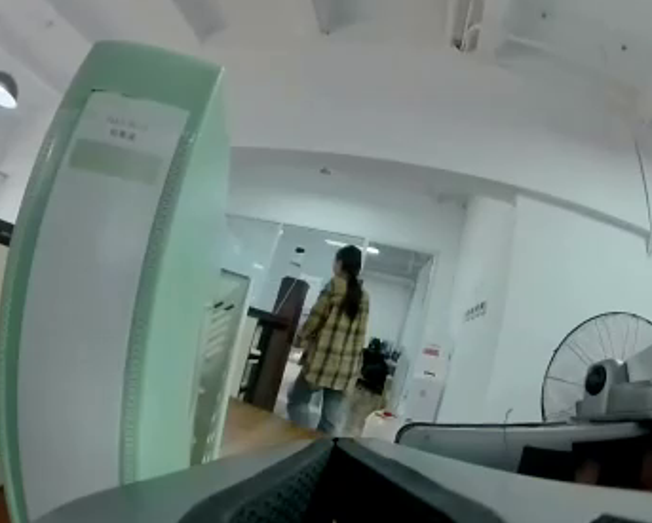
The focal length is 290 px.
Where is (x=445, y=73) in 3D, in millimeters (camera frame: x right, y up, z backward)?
(889, 1451, -1921)

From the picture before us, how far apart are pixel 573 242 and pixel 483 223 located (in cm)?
107.9

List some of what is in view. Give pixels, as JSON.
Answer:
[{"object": "folder", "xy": [113, 307]}]

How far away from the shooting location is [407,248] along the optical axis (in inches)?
143.96

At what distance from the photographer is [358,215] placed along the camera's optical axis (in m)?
3.86

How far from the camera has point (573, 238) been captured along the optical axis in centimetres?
145.4

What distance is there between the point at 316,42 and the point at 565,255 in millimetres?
2584

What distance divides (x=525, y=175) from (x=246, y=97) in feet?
7.13

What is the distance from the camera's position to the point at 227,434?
553 mm

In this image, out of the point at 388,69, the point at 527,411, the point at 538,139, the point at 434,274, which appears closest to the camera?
the point at 527,411

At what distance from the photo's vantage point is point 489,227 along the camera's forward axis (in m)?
2.27

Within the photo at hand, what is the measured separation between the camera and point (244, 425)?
24.77 inches

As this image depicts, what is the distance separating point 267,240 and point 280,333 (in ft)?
8.47

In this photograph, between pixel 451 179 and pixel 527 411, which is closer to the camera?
pixel 527 411

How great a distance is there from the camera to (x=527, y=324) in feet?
4.54

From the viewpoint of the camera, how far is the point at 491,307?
1.67 m

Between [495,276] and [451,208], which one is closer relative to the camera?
[495,276]

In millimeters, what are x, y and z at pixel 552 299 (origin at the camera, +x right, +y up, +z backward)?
(1308, -189, -1390)
